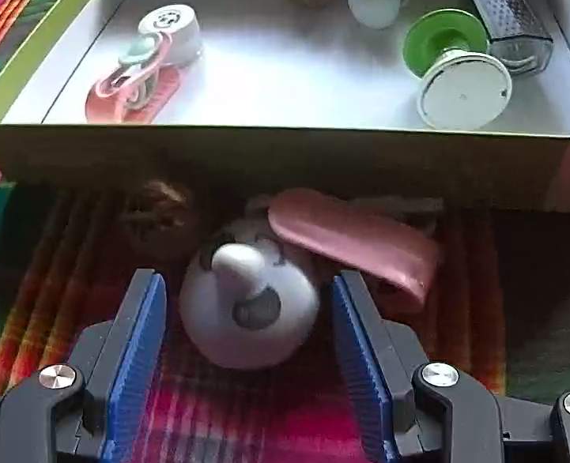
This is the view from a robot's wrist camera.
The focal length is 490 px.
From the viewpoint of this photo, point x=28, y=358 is 14 cm away.
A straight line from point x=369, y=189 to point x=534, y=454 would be 9 cm long.
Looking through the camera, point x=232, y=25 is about 22 cm away.
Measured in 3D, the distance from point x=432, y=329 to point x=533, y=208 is 5 cm.
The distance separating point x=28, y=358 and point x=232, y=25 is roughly 17 cm.
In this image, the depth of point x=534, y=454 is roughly 7 cm.
